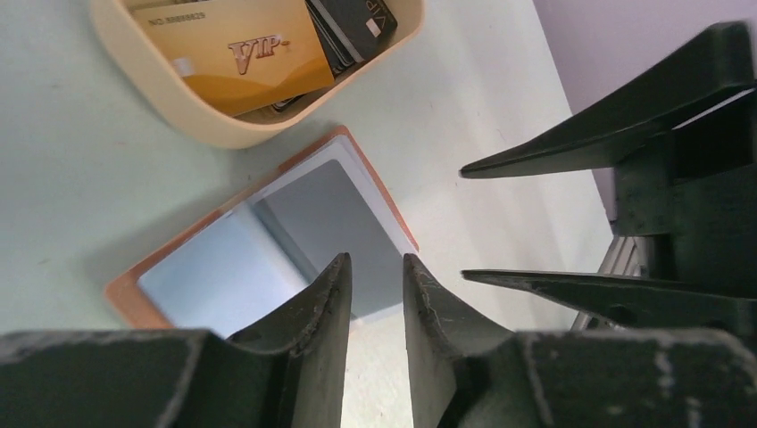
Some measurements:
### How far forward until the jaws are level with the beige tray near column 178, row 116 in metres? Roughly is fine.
around 0.06 m

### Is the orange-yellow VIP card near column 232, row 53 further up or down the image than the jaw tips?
up

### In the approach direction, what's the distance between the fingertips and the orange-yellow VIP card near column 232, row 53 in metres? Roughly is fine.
around 0.10 m

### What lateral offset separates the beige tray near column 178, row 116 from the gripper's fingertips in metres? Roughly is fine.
left by 0.09 m

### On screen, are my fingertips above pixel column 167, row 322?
yes

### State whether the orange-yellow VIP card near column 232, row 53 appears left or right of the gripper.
left

